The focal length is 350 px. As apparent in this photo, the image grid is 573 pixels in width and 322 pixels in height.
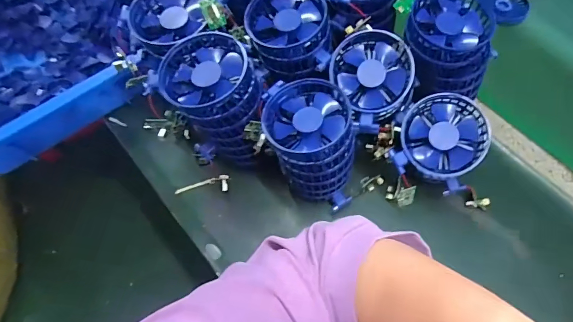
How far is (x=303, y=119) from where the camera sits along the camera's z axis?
1.187ft

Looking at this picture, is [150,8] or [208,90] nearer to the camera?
[208,90]

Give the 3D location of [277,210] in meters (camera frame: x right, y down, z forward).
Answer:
(-0.009, 0.064, 0.474)

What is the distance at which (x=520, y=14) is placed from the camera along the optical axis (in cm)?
56.5

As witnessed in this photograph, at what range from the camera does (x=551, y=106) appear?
593 mm

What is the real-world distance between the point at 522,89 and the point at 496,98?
0.159ft

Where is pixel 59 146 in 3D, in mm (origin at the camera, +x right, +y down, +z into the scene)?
(-766, -53, 1328)

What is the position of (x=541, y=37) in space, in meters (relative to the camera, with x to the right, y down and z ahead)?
(0.462, -0.223, 0.576)

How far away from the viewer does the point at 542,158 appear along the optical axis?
45.2 cm

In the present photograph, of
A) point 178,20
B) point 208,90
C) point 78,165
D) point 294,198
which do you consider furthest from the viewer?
point 78,165

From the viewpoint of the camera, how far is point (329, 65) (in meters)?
0.383

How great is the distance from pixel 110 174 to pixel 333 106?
1.398 metres

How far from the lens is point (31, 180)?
1.270 metres

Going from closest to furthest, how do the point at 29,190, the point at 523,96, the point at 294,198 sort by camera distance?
the point at 294,198 → the point at 523,96 → the point at 29,190

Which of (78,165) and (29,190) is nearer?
(29,190)

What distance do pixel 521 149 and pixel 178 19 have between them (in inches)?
18.68

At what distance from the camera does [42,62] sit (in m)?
0.597

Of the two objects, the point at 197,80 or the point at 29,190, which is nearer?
the point at 197,80

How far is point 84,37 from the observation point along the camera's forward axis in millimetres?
580

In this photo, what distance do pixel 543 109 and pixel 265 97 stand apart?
0.551m

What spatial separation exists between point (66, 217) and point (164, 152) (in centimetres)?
112.3

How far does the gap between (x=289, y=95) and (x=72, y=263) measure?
4.702 ft

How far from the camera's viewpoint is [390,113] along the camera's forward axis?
0.402 metres
